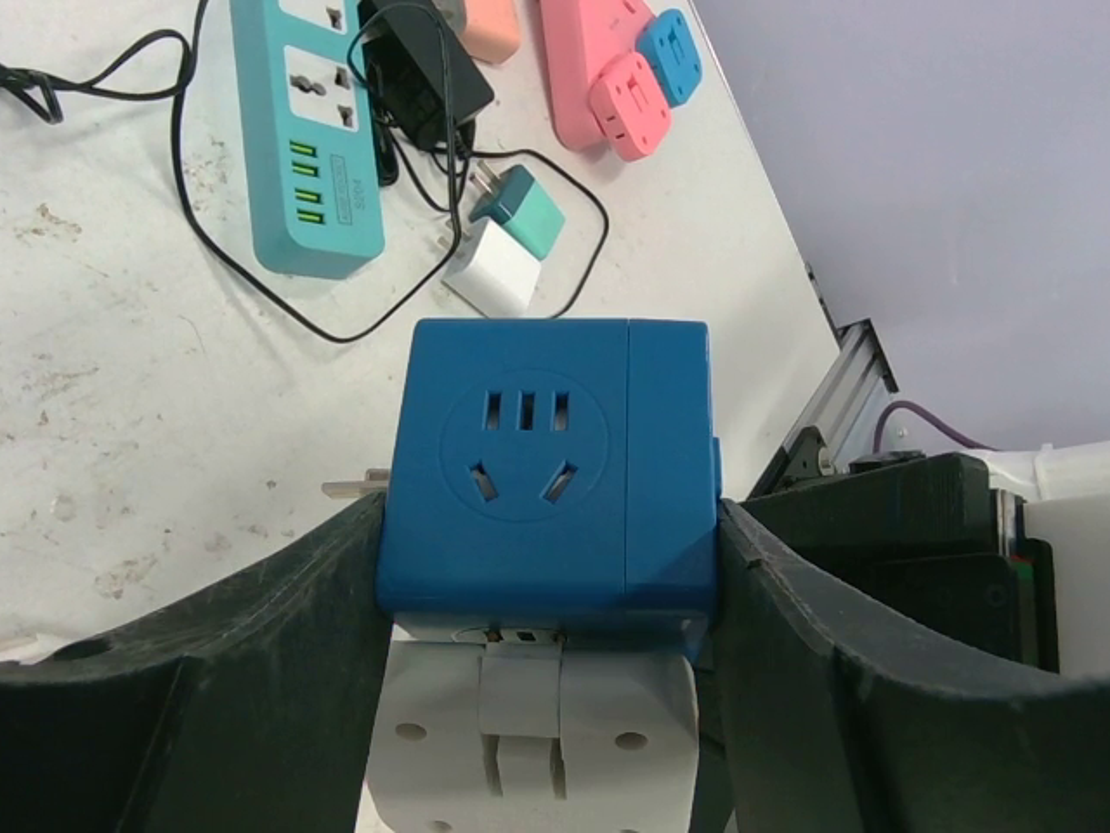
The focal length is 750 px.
<question>A rangefinder aimed at the white plug block at x=491, y=276 accidentally measured the blue cube socket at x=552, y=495 instead. Is the resulting reading for the white plug block at x=491, y=276 too low or too high?
a: too low b: too high</question>
<answer>a</answer>
<question>Compared with the white plug block at x=491, y=276, does the blue cube socket have more room between it and the photo's top edge?
a: yes b: no</question>
<answer>a</answer>
